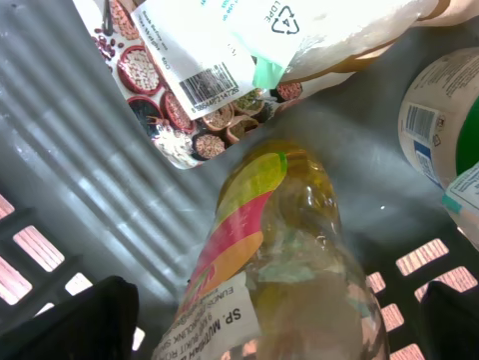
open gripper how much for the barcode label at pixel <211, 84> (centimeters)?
About 1.1 centimeters.
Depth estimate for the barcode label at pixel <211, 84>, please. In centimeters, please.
About 13.6 centimeters.
